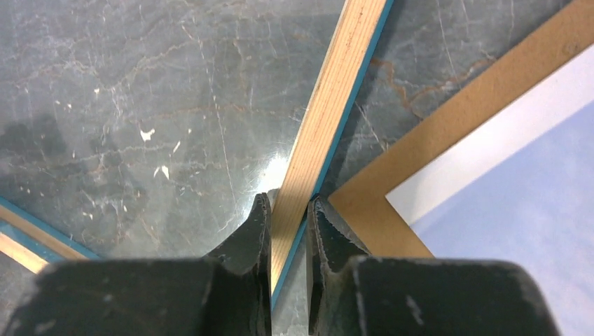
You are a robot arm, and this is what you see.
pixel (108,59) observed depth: 18.4 cm
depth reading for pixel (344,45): 12.6 cm
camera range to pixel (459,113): 12.7 cm
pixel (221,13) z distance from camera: 15.9 cm
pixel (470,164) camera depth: 12.8 cm
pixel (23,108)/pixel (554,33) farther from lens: pixel (23,108)
